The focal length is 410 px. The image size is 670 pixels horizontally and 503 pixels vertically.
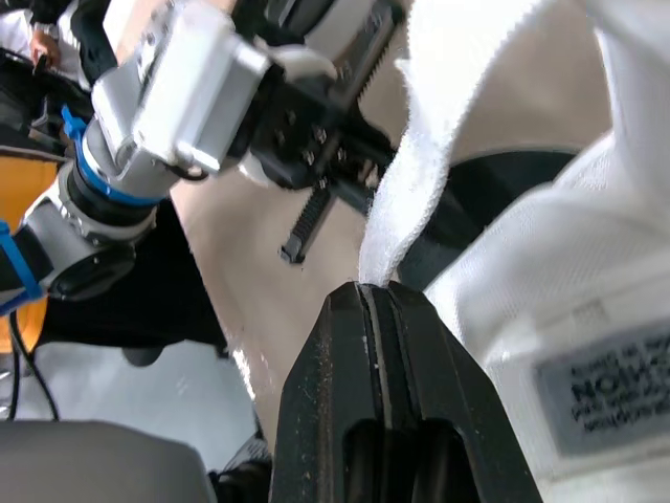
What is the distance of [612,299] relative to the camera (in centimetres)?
11.4

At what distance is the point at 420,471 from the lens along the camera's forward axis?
61 millimetres

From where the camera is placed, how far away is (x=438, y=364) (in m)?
0.065

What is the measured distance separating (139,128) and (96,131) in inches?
5.23

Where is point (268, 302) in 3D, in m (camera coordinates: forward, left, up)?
(0.287, 0.048, -0.033)

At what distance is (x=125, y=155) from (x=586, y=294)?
230mm

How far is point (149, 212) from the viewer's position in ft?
0.918

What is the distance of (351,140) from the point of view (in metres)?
0.173

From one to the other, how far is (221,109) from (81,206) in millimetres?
186

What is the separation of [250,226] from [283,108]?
167 millimetres

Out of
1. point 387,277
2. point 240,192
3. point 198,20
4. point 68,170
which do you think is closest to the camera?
point 387,277

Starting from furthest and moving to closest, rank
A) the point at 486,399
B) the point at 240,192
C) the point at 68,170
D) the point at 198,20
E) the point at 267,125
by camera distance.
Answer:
1. the point at 240,192
2. the point at 68,170
3. the point at 267,125
4. the point at 198,20
5. the point at 486,399

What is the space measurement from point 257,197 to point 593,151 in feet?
0.757

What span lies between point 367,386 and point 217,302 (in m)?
0.288

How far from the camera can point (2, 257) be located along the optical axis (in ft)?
0.873

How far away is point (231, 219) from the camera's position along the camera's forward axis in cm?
33.4

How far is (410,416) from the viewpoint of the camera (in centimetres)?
5.8

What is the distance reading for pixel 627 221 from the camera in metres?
0.123

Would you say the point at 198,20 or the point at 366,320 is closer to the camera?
the point at 366,320

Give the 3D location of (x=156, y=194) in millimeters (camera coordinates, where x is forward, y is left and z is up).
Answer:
(260, 115, 39)

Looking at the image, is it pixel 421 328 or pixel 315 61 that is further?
pixel 315 61

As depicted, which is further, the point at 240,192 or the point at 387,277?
the point at 240,192

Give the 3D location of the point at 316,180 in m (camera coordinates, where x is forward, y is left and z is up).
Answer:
(0.174, 0.009, 0.031)
